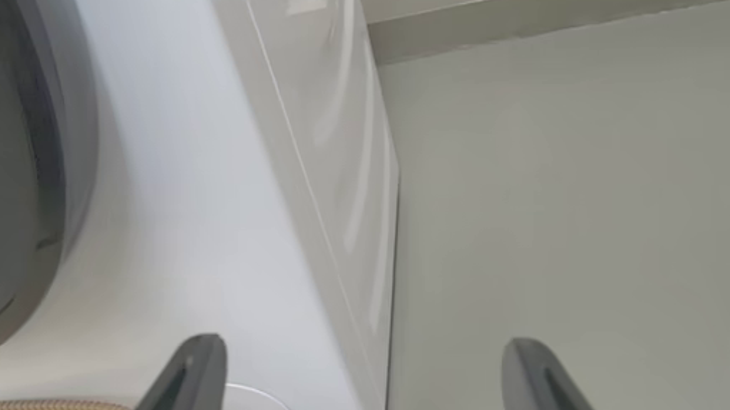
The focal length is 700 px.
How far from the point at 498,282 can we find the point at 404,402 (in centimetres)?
15.7

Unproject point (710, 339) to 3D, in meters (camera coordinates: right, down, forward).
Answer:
(0.273, 0.107, 0.551)

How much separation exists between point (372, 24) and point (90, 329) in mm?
687

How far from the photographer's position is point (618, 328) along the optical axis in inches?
23.01

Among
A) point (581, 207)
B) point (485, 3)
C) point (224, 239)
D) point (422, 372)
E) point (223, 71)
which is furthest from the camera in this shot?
point (485, 3)

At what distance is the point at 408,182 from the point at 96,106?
0.517 meters

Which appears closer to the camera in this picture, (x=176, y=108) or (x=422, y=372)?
(x=176, y=108)

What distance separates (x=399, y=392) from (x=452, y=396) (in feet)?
0.149

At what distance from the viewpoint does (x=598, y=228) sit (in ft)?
2.268

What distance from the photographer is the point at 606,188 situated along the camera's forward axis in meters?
0.735

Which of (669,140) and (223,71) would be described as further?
(669,140)

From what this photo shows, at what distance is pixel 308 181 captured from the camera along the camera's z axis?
1.409 ft

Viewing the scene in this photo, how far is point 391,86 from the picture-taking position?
106.0 cm

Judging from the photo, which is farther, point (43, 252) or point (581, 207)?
point (581, 207)

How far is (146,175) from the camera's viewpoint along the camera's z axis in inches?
14.94

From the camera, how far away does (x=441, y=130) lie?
0.914 metres

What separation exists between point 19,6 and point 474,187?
1.891ft

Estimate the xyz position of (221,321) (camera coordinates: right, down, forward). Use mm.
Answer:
(-92, 75, 443)

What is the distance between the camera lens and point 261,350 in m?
0.457

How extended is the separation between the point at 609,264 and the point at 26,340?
49.4cm

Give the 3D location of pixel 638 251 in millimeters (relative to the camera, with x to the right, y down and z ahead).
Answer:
(253, 44, 651)

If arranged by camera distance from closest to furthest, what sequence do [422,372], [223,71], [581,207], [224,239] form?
[223,71] → [224,239] → [422,372] → [581,207]

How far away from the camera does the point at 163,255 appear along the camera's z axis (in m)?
0.414
